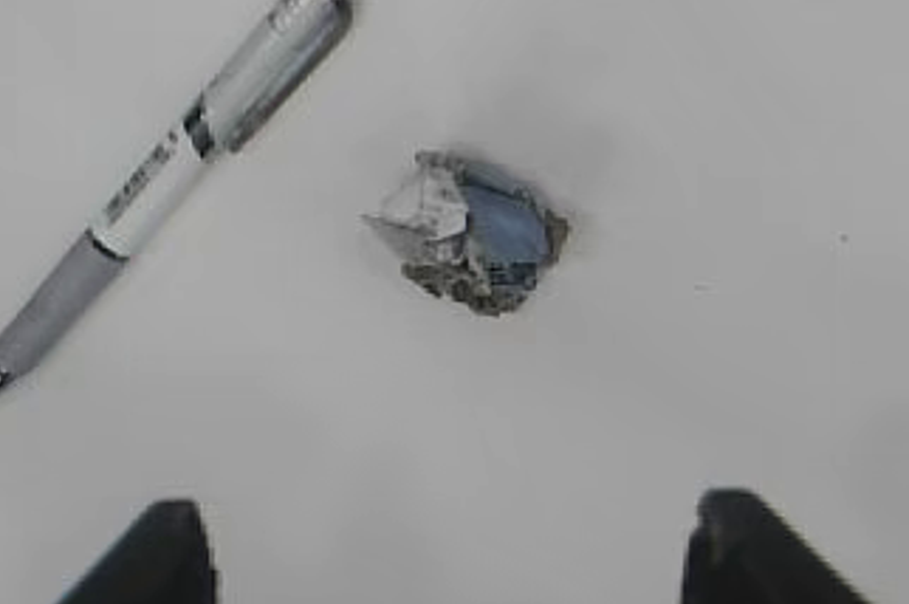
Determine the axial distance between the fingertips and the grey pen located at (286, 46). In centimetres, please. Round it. 20
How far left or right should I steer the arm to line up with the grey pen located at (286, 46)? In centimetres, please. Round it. 3 left
